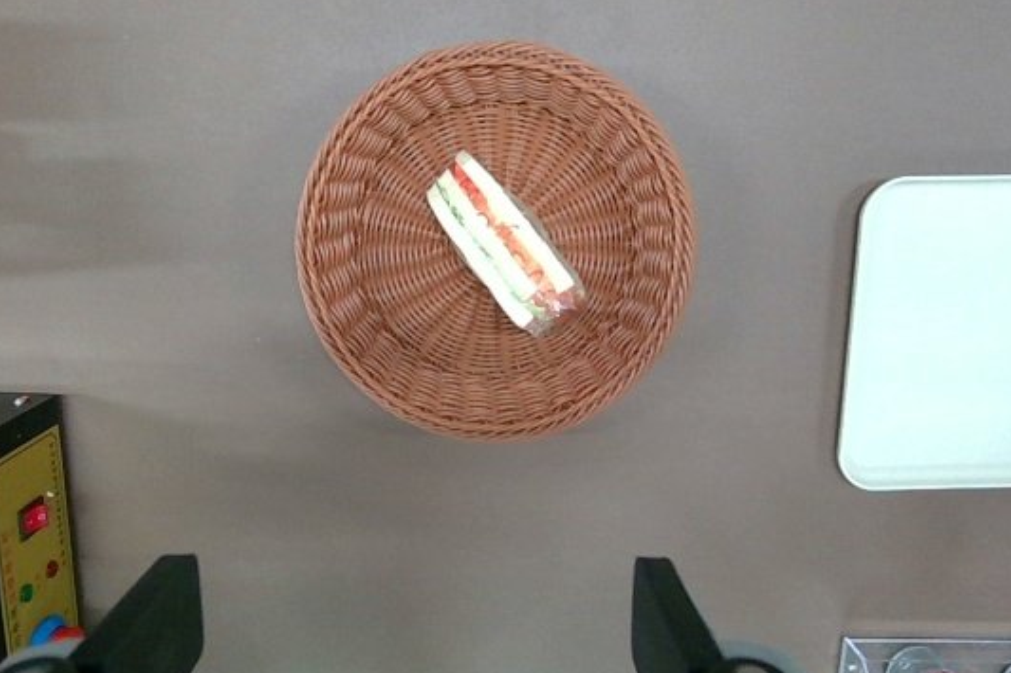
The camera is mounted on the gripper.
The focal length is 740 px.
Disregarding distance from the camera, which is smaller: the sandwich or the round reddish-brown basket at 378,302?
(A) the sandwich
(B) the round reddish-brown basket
A
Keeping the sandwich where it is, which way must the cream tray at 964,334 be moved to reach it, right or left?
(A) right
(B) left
B
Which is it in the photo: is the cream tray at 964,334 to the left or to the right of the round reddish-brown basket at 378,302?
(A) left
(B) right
B
